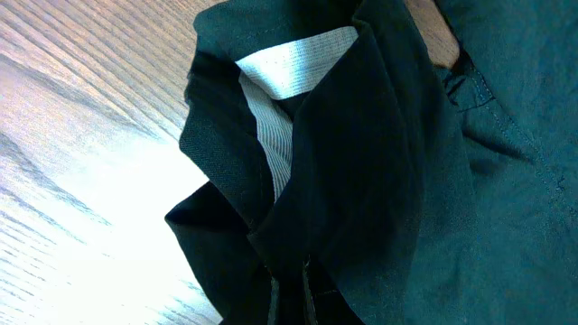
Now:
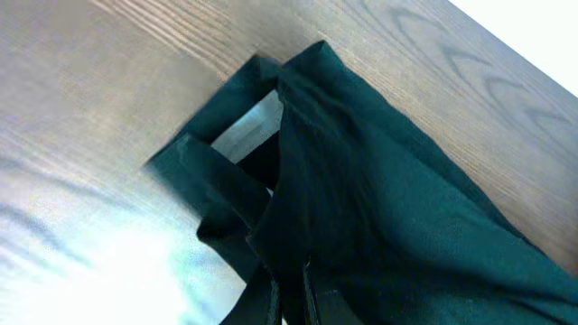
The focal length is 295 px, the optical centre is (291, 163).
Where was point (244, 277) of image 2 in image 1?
hidden
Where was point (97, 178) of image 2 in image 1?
[96, 79]
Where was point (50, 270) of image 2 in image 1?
[29, 211]
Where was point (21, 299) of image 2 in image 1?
out of view
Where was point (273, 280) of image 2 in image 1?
on the gripper
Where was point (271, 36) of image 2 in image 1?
out of view
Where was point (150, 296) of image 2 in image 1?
[171, 267]
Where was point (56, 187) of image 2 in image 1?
[32, 85]
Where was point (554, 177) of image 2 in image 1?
out of view
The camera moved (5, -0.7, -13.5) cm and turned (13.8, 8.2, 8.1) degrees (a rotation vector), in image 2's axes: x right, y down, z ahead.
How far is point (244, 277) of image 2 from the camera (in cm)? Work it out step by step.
Match in image 1: hidden, so can't triangulate
Estimated depth: about 32.9 cm
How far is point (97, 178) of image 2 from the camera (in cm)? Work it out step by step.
Match in image 1: (96, 79)
Lens distortion: small
Without the rotation = (96, 79) rotated by (-13.8, -8.2, -8.1) degrees = (30, 180)
Parallax in x = 30 - 97 = -67 px
Pixels from centre = 30 - 291 = -261 px
Depth = (focal length * move right - pixels from centre * move ahead) / parallax = (295 * 5 - (-261) * (-13.5)) / (-67) = (1475 - 3523.5) / (-67) = -2048.5 / (-67) = 30.6 cm
